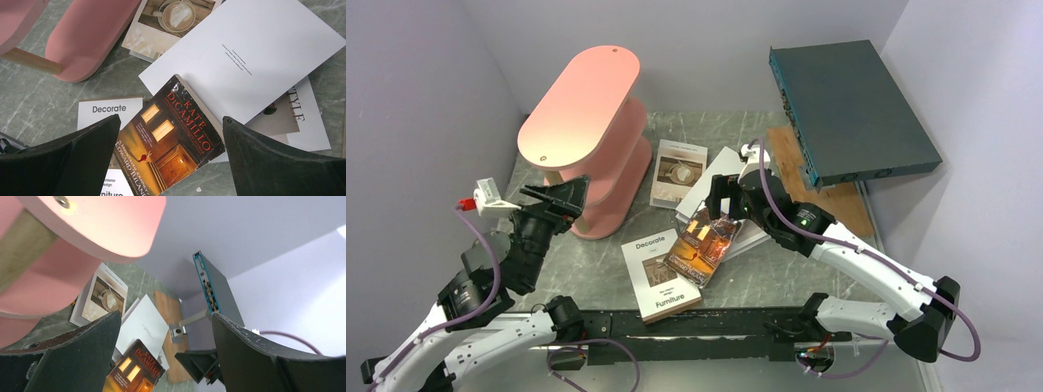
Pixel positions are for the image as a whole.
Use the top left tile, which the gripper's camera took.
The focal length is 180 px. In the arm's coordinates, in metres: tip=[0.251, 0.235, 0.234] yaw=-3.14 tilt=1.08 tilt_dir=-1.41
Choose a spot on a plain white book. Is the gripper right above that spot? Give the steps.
Plain white book: at (244, 62)
Going straight down, the gripper lands at: (193, 123)
Error right in the picture ≈ 0.076 m
Error up in the picture ≈ 0.097 m
Picture right, in the arm's axes = (cos(yaw), sin(yaw)) = (cos(-3.14), sin(-3.14)) = (-1.000, -0.002)
Picture up, in the arm's axes = (-sin(yaw), cos(yaw)) = (0.002, -1.000)
Move = error right × picture right + error up × picture up = 0.076 × (-1.000, -0.002) + 0.097 × (0.002, -1.000) = (-0.076, -0.097) m
Target = tip + move = (0.251, 0.235) + (-0.076, -0.097) = (0.175, 0.138) m
Length of the move = √((-0.076)² + (-0.097)²) = 0.123 m
Lined up (within 0.02 m)? 0.123 ≥ 0.02, so no
